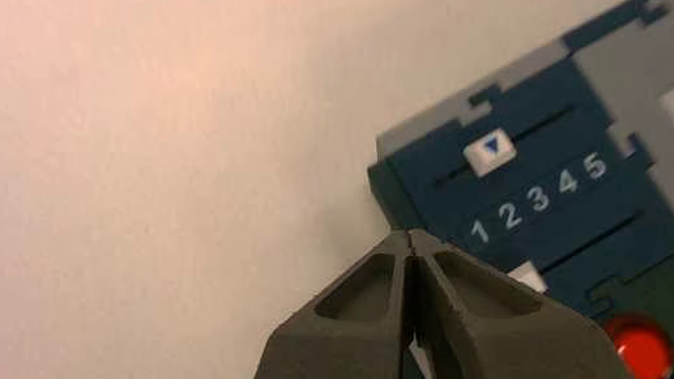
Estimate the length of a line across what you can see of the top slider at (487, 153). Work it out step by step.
Real span ≈ 2.0 cm
Endpoints: (470, 164), (511, 140)
Span in pixels = sqrt((511 - 470)^2 + (164 - 140)^2) = 48 px
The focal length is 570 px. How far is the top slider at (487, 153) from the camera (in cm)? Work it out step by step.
Distance from the camera = focal length * real span / span in pixels = 570 * 2.0 / 48 = 23.8 cm
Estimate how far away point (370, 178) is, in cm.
25.4
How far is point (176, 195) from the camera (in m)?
0.34
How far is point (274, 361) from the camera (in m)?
0.08
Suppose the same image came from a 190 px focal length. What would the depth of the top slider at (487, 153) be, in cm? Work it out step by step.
Distance from the camera = focal length * real span / span in pixels = 190 * 2.0 / 48 = 7.9 cm
